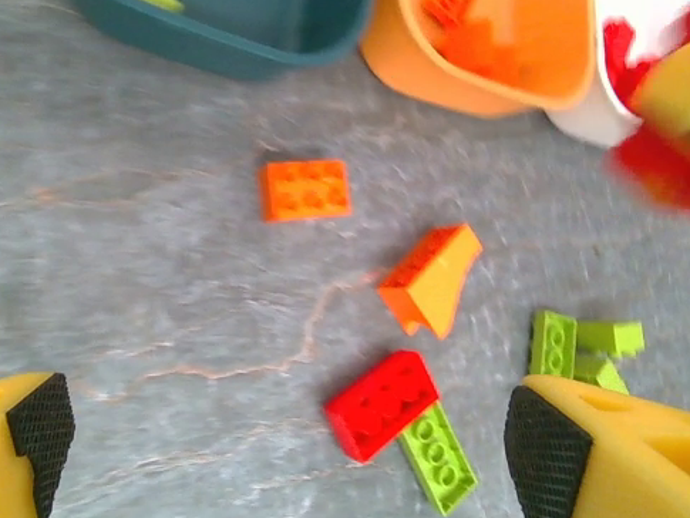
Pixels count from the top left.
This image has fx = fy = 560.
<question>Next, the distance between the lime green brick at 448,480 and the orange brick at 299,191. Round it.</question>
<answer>0.20 m or so.</answer>
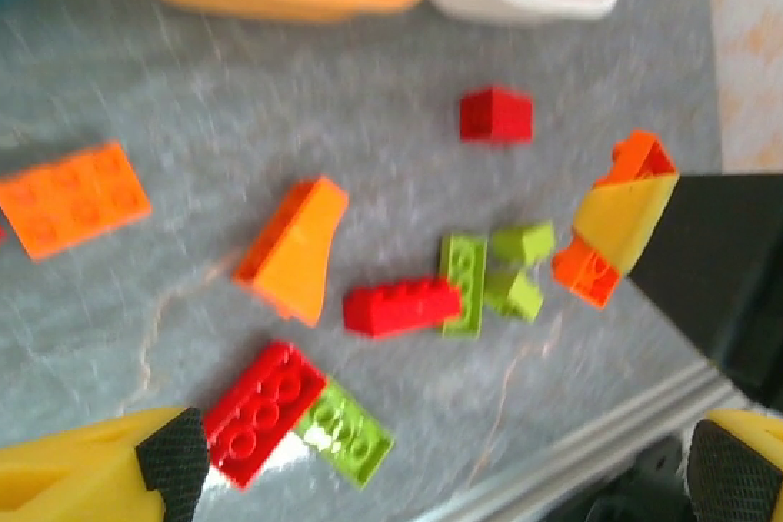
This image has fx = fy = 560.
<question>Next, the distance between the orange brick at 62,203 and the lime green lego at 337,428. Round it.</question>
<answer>0.18 m or so.</answer>
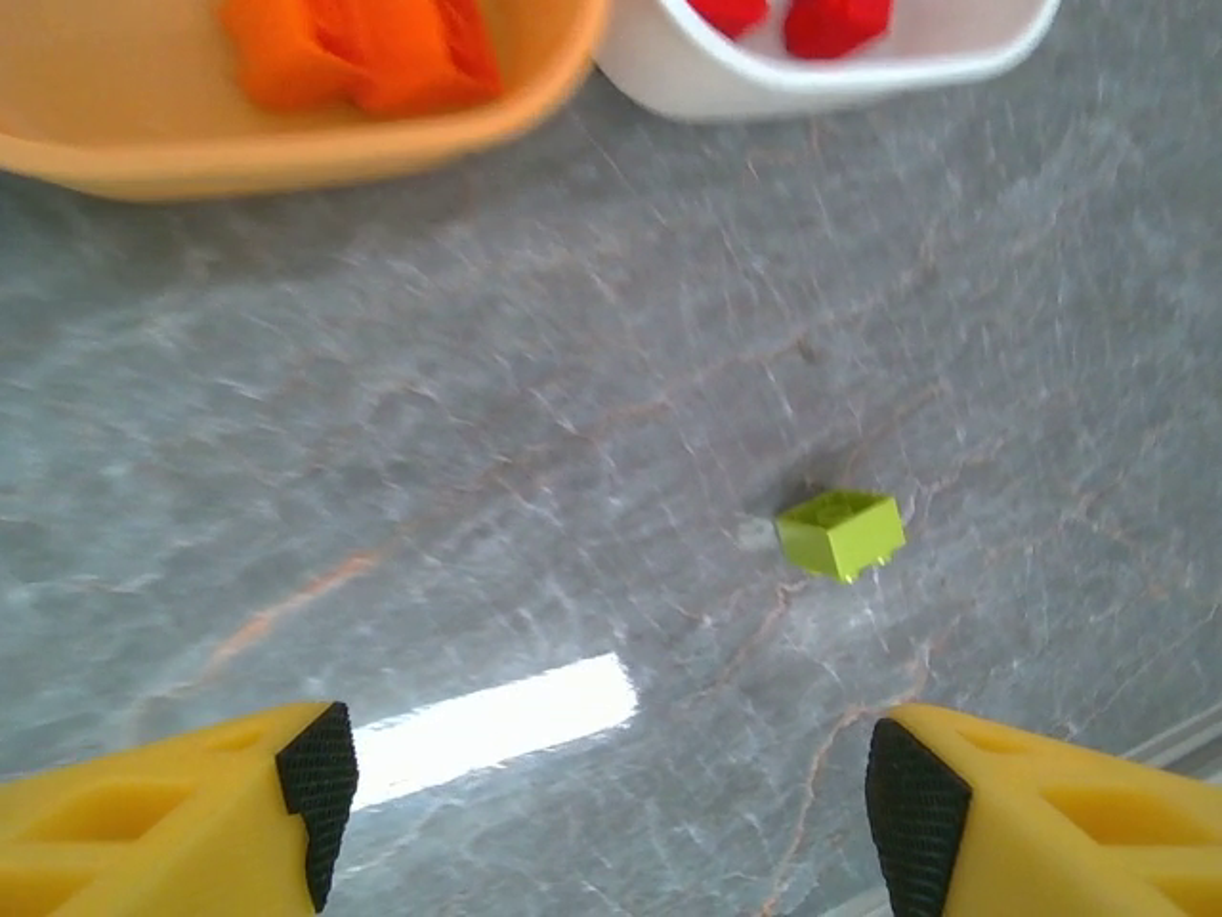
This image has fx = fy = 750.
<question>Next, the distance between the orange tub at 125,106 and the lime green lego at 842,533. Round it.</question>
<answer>0.25 m or so.</answer>
